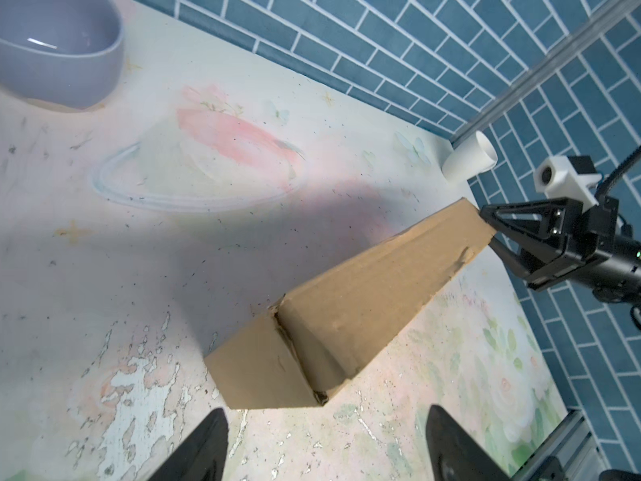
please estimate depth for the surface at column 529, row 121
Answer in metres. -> approximately 0.703 m
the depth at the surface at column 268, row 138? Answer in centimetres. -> approximately 41.6 cm
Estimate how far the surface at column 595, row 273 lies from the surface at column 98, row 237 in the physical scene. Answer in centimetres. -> approximately 46.7 cm
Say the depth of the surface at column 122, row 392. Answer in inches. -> approximately 8.4 in
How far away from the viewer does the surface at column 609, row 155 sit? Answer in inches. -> approximately 22.9 in
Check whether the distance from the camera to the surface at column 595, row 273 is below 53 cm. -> yes
